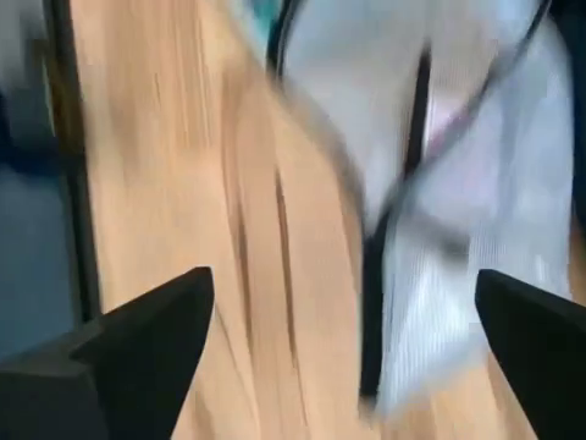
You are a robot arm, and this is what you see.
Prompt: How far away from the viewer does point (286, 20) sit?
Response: 32.4 cm

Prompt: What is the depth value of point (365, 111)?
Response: 32.3 cm

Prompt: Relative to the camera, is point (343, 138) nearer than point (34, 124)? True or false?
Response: false

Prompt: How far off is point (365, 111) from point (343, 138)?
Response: 3.0 cm

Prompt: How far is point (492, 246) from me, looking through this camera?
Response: 32.0 cm

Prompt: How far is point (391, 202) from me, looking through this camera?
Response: 31.6 cm

